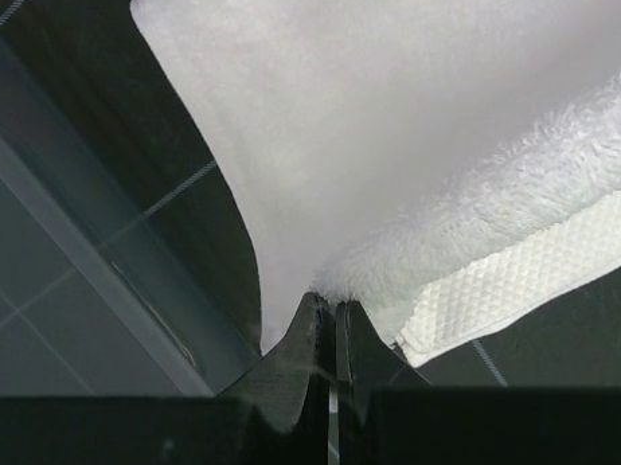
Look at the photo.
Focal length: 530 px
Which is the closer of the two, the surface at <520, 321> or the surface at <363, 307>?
Of the surface at <520, 321> and the surface at <363, 307>, the lower depth value goes to the surface at <363, 307>.
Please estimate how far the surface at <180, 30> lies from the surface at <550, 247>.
The Euclidean distance from the surface at <180, 30> to the surface at <550, 247> measures 18.3 cm.
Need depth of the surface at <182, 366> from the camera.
The scene depth at the surface at <182, 366> is 19.3 cm.
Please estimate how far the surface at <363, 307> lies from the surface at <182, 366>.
The actual distance between the surface at <363, 307> and the surface at <182, 366> is close to 8.8 cm.
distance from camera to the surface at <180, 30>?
From the lens, the surface at <180, 30> is about 22.1 cm away.
